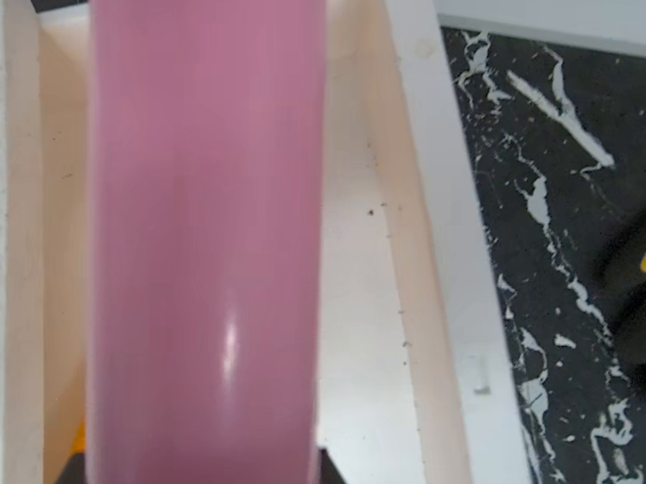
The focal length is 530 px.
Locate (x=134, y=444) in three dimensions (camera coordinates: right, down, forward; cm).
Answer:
(-2.4, 2.4, 6.6)

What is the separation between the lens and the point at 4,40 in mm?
136

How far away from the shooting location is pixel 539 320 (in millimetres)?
370

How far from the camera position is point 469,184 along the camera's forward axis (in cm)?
15.5

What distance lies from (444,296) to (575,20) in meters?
0.289

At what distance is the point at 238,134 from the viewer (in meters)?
0.063

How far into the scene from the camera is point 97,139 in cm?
6.4

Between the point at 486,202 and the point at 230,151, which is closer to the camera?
the point at 230,151

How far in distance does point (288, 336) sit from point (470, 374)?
9.2 cm

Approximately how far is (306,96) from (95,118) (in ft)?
0.092

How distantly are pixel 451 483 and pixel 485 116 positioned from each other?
10.30 inches

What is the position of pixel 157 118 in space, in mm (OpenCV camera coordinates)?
(-20, -14, 61)

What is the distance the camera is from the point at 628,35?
0.366 metres

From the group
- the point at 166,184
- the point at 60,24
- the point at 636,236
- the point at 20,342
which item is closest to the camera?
the point at 166,184

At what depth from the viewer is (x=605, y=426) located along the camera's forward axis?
1.195 ft

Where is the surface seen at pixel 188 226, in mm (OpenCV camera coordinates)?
(-17, -2, 63)

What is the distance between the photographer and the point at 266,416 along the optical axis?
0.228ft

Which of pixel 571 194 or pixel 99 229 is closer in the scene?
pixel 99 229

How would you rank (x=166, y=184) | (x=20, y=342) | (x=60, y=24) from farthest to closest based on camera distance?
1. (x=60, y=24)
2. (x=20, y=342)
3. (x=166, y=184)

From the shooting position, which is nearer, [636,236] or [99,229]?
[99,229]

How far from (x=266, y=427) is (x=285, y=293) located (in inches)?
0.62

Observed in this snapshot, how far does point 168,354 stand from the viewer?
0.064m
